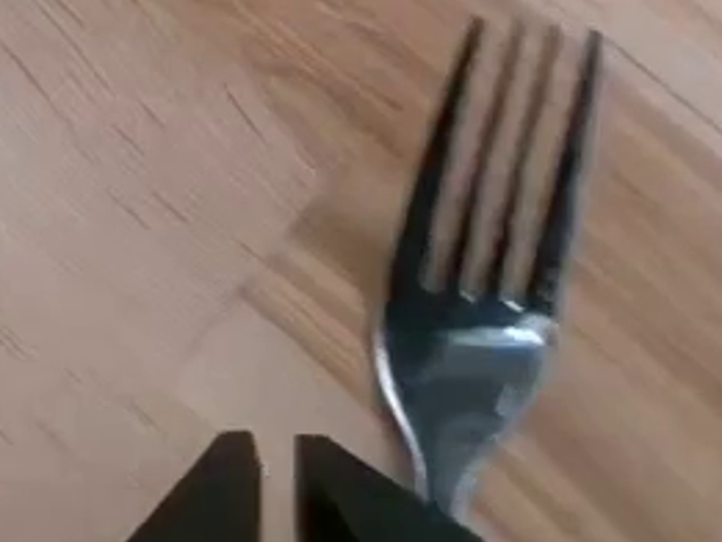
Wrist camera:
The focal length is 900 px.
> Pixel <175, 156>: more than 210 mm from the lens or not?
No.
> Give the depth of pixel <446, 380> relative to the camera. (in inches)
I'd say 5.1 in.
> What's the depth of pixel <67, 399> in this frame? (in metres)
Around 0.126 m.
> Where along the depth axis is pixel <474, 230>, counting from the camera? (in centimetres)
Maybe 13.3 cm.
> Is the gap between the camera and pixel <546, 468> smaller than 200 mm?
Yes.
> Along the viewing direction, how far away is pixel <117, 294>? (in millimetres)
Approximately 129 mm.
